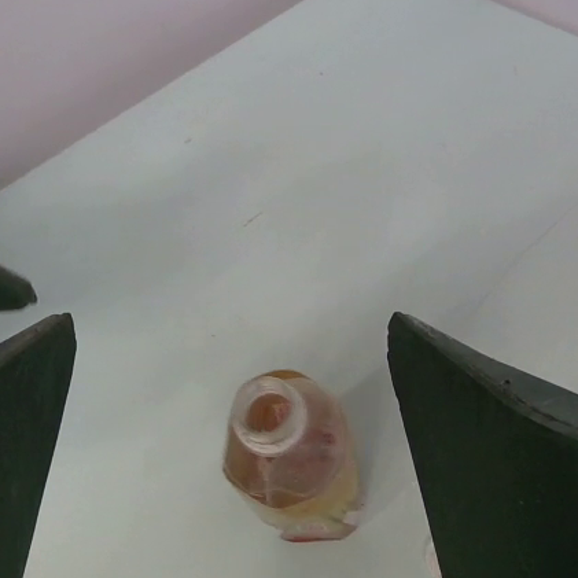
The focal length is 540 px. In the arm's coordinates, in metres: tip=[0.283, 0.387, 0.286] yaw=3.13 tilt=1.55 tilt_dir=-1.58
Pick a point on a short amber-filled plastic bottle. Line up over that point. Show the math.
Short amber-filled plastic bottle: pixel (290, 461)
Where the gripper would land: (286, 450)
Error right in the picture ≈ 0.000 m
Error up in the picture ≈ -0.002 m
Picture right, in the arm's axes = (cos(yaw), sin(yaw)) = (cos(3.13), sin(3.13)) = (-1.000, 0.012)
Picture up, in the arm's axes = (-sin(yaw), cos(yaw)) = (-0.012, -1.000)
Move = error right * picture right + error up * picture up = 0.000 * (-1.000, 0.012) + (-0.002) * (-0.012, -1.000) = (0.000, 0.002) m
Target = tip + move = (0.283, 0.387) + (0.000, 0.002) = (0.283, 0.389) m
Distance to move = sqrt(0.000^2 + 0.002^2) = 0.002 m
Already lined up (within 0.02 m)? 0.002 < 0.02, so yes
